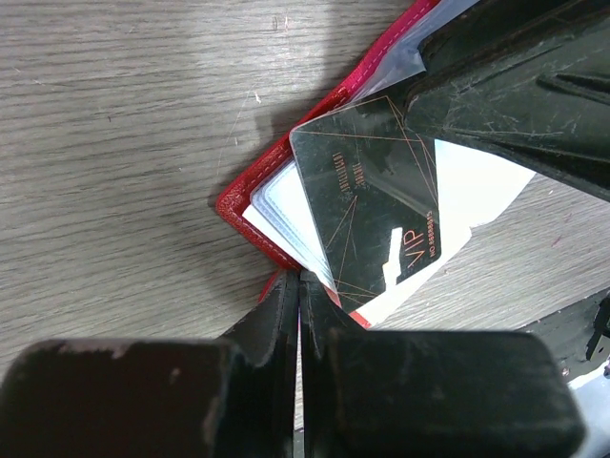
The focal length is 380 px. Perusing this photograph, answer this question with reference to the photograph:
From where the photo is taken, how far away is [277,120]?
0.123 meters

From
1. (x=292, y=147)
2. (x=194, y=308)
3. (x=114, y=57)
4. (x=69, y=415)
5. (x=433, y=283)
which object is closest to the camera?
(x=69, y=415)

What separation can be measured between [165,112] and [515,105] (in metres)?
0.096

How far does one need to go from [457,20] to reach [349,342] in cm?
11.4

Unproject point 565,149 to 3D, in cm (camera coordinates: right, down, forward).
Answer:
(7.2, -2.3, 10.2)

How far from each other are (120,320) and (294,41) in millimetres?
109

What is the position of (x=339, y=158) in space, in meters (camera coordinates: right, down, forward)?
(0.011, -0.024, 0.125)

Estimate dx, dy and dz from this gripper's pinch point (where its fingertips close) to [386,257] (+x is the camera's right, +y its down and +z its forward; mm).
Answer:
(36, -8, 2)

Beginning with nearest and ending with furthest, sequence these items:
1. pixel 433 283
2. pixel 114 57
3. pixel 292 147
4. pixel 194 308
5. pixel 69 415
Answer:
pixel 69 415 → pixel 114 57 → pixel 292 147 → pixel 194 308 → pixel 433 283

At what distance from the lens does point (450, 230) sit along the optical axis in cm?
16.4

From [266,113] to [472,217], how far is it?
0.107 m

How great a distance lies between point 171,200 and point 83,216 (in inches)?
1.00

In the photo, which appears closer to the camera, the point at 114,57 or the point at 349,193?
the point at 114,57

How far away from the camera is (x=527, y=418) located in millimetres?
30

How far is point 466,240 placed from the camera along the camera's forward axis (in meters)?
0.174

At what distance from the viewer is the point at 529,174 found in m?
0.175

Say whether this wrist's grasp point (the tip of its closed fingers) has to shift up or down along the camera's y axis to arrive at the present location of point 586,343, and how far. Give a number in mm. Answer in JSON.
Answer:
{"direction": "down", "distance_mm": 80}

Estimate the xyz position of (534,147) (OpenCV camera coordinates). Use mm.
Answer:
(64, -24, 105)

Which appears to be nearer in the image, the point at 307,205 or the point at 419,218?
the point at 307,205

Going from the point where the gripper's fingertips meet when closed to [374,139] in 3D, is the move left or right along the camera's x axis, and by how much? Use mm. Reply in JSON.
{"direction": "right", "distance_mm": 26}

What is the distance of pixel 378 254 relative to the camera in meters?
0.149

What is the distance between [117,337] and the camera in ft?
0.436

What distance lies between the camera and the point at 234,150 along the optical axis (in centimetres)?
12.1

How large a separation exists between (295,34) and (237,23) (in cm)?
1.8

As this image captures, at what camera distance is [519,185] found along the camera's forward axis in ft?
0.575

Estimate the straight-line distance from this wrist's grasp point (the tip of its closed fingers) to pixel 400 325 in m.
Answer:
0.082

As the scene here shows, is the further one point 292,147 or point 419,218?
point 419,218
